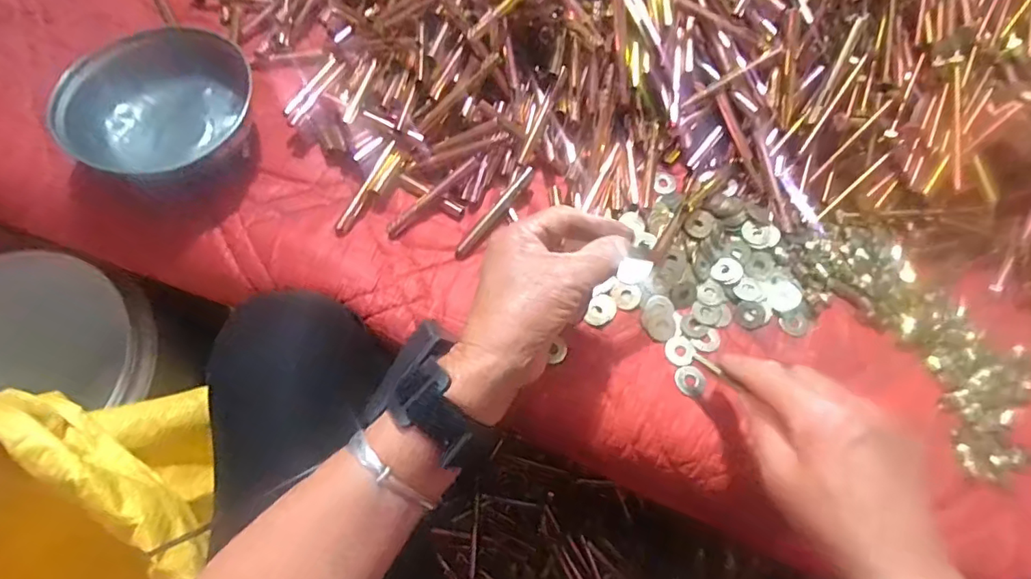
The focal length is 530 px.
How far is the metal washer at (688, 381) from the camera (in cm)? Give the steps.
Endpoints: (690, 365), (690, 397)
Actual span ≈ 2.4 cm
Apparent span = 397 - 365 = 32 px
Depth = focal length × actual span / apparent span = 530 × 2.4 / 32 = 39.8 cm
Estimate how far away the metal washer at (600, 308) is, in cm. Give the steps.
Endpoints: (587, 310), (617, 310)
Actual span ≈ 2.3 cm
Apparent span = 617 - 587 = 30 px
Depth = focal length × actual span / apparent span = 530 × 2.3 / 30 = 40.6 cm
